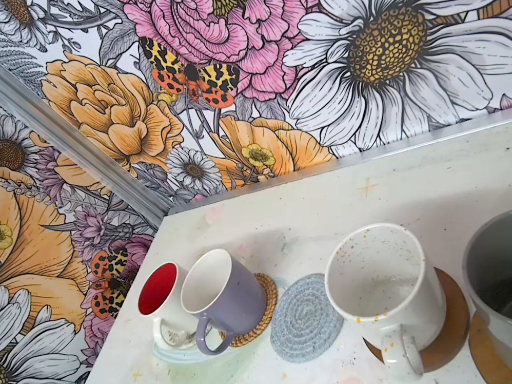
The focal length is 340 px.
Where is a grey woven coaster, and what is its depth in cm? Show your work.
Location: (300, 318)
Opposite edges: (287, 288), (319, 356)
Apparent size = √((319 − 287)² + (356 − 288)²) = 75 px
Physical size ≈ 10.1 cm
Depth = focal length × physical size ÷ apparent size = 340 × 10.1 ÷ 75 = 45.8 cm
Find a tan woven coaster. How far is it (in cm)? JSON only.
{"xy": [270, 298], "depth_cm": 48.9}
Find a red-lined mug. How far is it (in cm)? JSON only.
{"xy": [162, 293], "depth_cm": 53.2}
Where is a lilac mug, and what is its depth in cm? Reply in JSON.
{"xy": [226, 301], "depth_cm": 42.4}
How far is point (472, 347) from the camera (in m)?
0.311
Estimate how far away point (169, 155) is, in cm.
72.3
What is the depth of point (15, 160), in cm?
66.0
